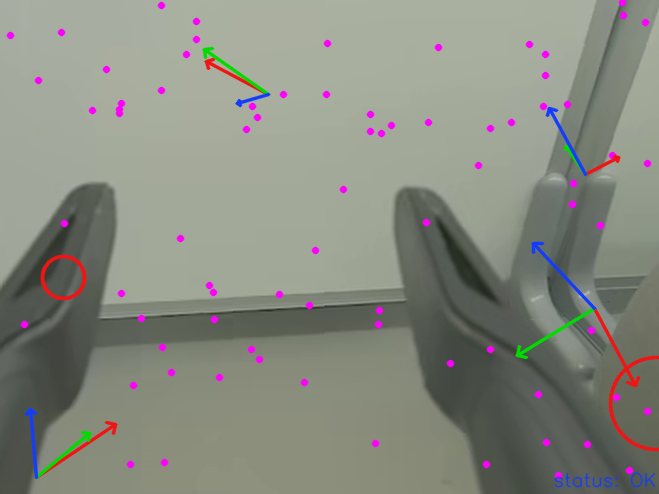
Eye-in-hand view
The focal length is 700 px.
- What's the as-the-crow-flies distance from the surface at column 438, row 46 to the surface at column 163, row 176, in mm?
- 313 millimeters
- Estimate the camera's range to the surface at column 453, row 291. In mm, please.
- 88 millimeters
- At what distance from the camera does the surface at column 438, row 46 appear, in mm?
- 723 millimeters
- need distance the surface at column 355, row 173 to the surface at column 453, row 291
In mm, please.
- 697 millimeters
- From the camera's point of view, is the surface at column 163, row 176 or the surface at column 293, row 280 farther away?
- the surface at column 293, row 280
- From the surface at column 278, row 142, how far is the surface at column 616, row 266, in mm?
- 515 millimeters
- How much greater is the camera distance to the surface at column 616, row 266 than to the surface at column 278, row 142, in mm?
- 254 millimeters
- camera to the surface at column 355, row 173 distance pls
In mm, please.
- 780 millimeters
